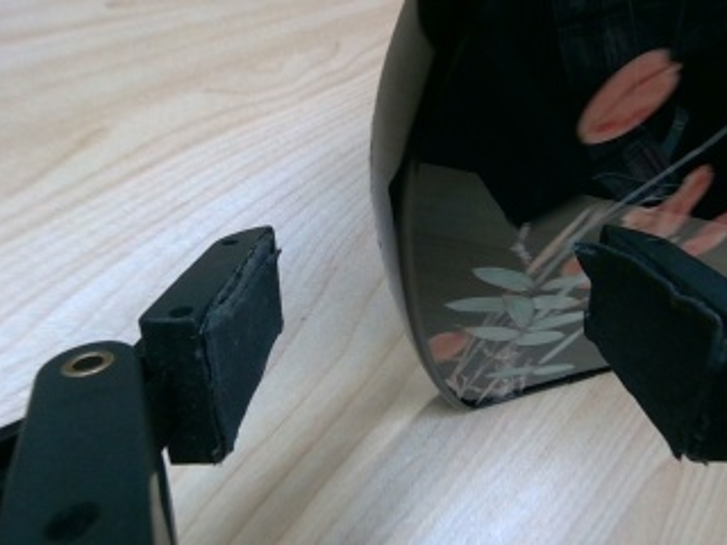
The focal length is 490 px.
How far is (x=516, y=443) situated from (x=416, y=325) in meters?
0.078

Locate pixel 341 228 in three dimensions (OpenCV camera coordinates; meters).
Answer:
(-0.008, -0.017, 0.191)

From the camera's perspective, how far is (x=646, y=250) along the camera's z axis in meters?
0.085

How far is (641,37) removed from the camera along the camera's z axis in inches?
2.80

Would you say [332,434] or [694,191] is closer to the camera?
[694,191]

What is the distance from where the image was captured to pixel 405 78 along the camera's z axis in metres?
0.073

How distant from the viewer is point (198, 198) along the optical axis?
18.3cm

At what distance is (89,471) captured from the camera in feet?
0.179

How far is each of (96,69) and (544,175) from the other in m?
0.190

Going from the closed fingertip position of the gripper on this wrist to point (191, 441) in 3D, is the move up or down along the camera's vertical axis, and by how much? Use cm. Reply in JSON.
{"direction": "down", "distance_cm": 3.0}

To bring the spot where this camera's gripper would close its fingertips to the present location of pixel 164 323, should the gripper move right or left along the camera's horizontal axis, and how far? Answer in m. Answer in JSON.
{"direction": "left", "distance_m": 0.041}

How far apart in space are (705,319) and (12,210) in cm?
19.0

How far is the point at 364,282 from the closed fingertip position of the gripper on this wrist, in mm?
75

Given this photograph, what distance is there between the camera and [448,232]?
93 millimetres

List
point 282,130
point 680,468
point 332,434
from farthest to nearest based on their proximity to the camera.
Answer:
point 282,130
point 680,468
point 332,434

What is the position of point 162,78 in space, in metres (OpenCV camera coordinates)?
(-0.082, -0.080, 0.208)

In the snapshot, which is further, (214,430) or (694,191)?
(694,191)

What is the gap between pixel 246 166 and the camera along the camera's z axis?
0.195 meters

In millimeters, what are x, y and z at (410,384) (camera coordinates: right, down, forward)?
(16, 38, 164)

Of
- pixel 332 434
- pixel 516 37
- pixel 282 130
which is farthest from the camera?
pixel 282 130

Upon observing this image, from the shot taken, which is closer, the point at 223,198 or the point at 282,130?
the point at 223,198

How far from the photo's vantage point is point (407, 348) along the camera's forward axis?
0.562 ft

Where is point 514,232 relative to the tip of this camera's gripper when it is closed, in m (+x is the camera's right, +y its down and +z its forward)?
(0.017, -0.004, -0.009)

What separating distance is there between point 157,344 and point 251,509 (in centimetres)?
8.3

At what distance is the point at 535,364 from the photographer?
0.150 m

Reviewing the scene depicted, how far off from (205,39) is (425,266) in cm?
18.5

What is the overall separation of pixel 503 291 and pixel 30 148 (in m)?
0.167
